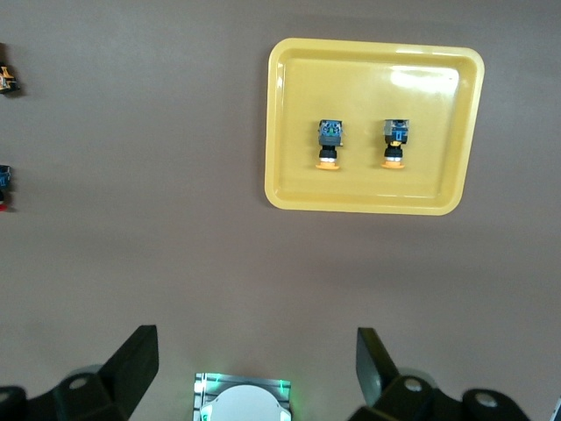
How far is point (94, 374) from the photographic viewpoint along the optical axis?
0.11 m

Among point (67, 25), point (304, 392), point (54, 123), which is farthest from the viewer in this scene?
point (304, 392)

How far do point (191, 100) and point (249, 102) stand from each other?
94 millimetres

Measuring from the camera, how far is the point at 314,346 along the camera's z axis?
67.5 cm

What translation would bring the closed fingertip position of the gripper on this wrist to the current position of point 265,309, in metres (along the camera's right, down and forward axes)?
(-0.023, 0.127, 0.488)

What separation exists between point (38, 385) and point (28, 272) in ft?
0.83

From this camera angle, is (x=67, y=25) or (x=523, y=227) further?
(x=523, y=227)

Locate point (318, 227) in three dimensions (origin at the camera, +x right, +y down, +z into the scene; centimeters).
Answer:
(6.4, 2.8, 61.0)

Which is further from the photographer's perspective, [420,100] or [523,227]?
[523,227]

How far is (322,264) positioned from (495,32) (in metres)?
0.47

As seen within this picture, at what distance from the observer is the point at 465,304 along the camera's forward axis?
653mm

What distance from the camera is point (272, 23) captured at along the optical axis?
522 mm

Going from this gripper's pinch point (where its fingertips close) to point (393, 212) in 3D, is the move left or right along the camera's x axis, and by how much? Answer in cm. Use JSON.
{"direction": "right", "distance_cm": 19.9}

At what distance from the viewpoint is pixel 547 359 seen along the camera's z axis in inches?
27.10

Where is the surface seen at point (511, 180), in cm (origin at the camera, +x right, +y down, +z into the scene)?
(40.1, -5.5, 59.0)

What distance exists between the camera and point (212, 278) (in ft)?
2.08

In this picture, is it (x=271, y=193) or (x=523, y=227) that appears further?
(x=523, y=227)

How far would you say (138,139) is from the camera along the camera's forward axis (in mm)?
566

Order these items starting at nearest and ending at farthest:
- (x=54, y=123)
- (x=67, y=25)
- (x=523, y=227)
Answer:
(x=67, y=25)
(x=54, y=123)
(x=523, y=227)

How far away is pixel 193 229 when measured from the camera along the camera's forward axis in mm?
609

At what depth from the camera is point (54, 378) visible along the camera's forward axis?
2.260ft

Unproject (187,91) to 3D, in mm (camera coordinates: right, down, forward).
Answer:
(-155, -194, 547)

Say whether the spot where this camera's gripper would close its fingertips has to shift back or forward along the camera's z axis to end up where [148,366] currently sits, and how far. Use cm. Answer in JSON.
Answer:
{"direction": "back", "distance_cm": 2.3}

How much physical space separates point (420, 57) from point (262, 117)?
0.867ft

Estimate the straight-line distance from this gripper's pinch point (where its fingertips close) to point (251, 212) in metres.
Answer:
0.44

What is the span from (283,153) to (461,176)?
29.8cm

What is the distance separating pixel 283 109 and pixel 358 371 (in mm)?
472
